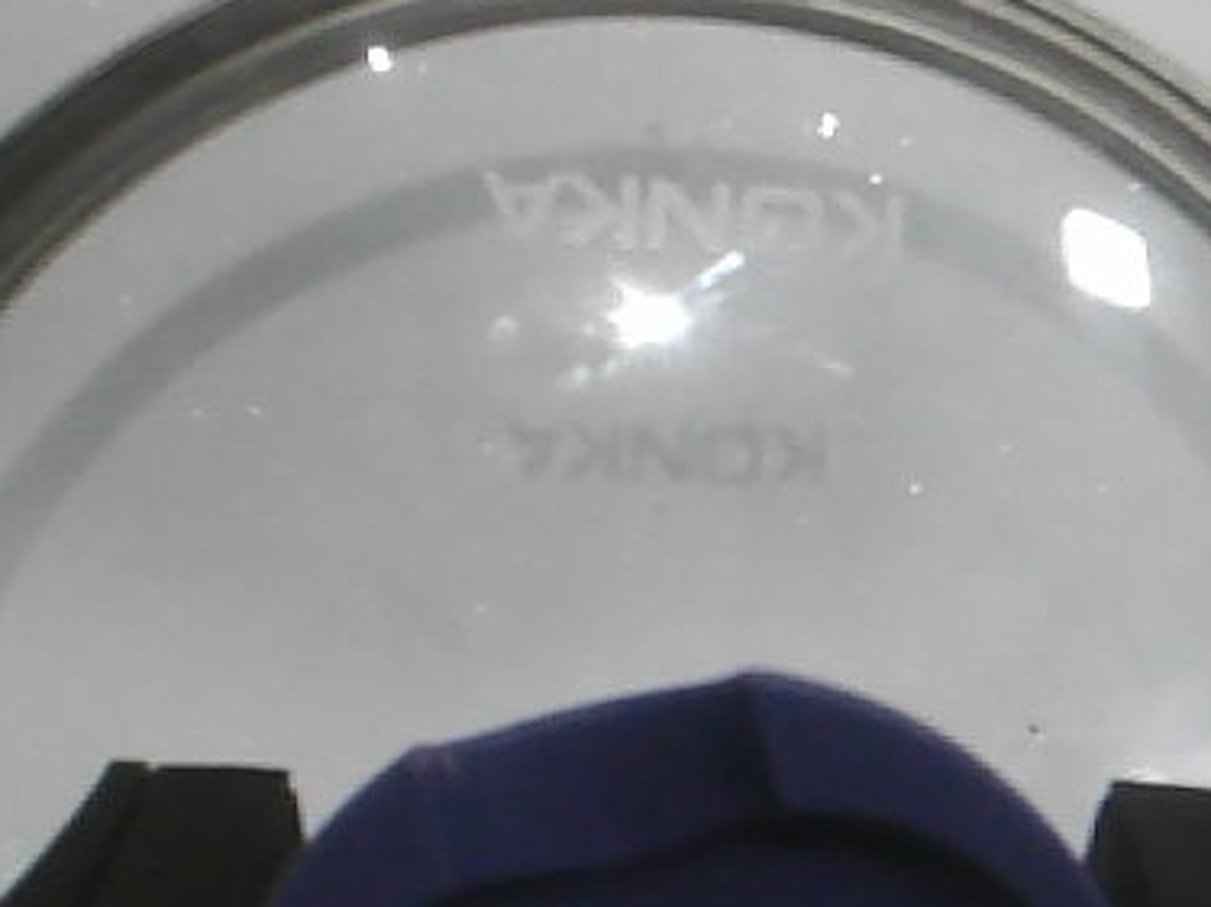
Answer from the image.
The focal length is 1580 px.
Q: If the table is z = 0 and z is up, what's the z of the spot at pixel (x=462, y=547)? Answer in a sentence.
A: Its height is 0.0 inches.
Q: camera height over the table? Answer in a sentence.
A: It's 6.7 inches up.
